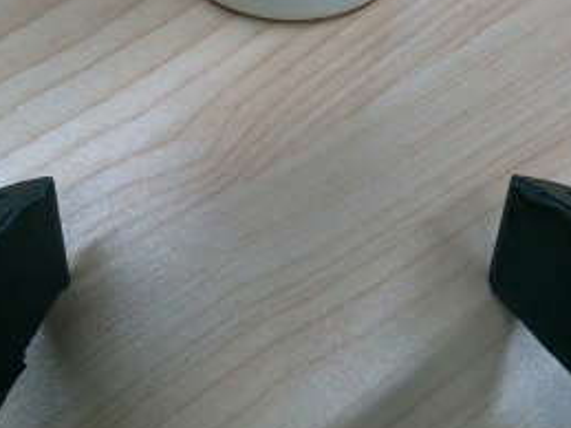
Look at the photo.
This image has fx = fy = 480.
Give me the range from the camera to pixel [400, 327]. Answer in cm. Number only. 9.8
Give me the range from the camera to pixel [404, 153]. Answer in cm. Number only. 11.4
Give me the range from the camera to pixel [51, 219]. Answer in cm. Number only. 8.1
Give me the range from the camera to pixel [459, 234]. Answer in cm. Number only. 10.7
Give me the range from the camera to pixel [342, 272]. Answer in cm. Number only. 10.2
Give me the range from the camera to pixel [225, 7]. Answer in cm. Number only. 12.6
